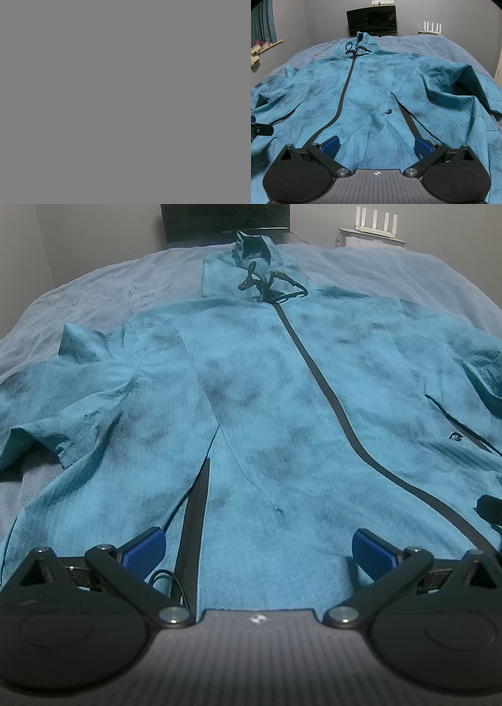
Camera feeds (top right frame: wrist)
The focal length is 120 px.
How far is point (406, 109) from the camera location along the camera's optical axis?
24.8 centimetres

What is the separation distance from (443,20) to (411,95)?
1986mm

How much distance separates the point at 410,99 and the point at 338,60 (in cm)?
43.8

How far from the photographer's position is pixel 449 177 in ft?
0.148

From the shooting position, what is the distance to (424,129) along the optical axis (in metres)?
0.209

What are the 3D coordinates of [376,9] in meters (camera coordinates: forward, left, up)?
(1.392, 0.035, 1.610)

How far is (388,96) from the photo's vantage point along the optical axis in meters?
0.291

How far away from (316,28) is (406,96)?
2680mm

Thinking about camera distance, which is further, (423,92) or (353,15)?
(353,15)

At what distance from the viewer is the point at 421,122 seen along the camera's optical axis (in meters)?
0.217

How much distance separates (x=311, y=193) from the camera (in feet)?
0.115

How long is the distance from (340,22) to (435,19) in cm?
172.5

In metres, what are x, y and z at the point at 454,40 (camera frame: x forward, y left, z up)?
(1.441, -1.299, 1.164)

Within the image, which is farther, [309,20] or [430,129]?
[309,20]

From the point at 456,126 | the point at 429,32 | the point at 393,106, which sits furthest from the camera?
the point at 429,32

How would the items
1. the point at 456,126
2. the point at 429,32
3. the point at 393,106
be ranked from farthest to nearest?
the point at 429,32 > the point at 393,106 > the point at 456,126

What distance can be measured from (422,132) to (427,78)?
16.8 cm

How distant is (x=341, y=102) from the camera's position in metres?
0.293

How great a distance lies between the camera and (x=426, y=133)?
8.00 inches

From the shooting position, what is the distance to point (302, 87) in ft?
1.160

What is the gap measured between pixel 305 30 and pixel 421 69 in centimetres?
280.7

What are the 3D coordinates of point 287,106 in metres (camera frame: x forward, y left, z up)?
(0.292, 0.294, 0.009)
